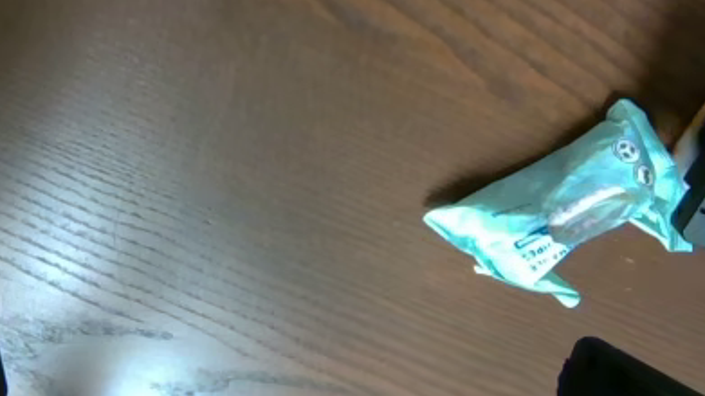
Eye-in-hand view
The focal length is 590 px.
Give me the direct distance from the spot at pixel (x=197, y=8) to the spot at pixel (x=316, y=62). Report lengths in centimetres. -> I'd say 6.3 cm.
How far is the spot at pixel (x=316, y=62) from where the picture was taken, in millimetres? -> About 288 mm from the camera.
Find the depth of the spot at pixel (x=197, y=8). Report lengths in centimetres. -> About 26.6 cm.
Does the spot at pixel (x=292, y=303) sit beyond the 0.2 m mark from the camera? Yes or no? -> Yes.
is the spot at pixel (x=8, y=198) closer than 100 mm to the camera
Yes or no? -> No.
